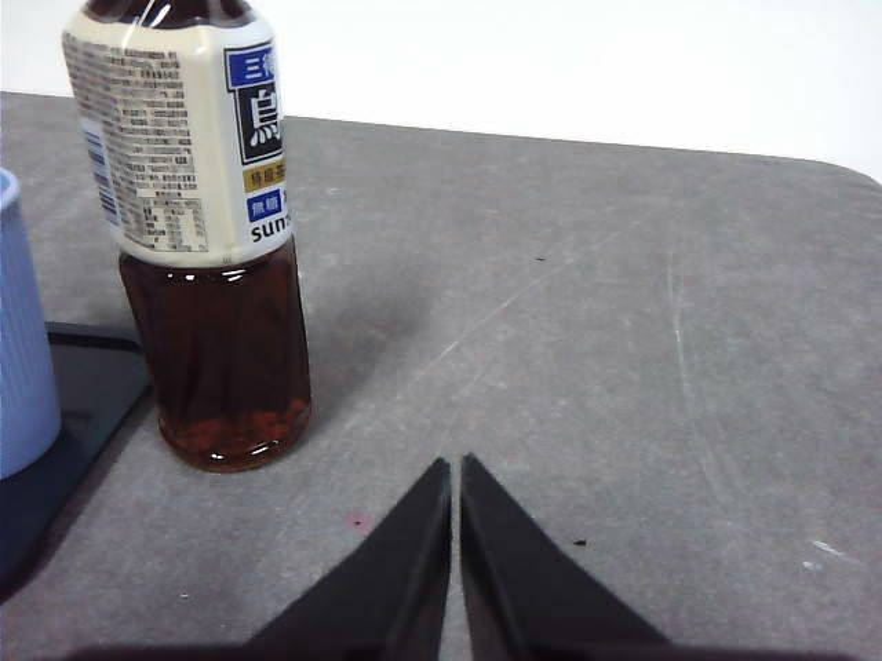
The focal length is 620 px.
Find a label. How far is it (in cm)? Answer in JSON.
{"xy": [179, 103], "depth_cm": 17.9}
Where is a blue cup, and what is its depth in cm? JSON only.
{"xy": [29, 395], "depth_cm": 23.9}
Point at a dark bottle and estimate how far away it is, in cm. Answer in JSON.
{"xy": [172, 76], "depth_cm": 17.5}
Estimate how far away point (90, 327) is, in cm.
32.7
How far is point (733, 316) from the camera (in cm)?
40.1
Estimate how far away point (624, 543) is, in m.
0.250
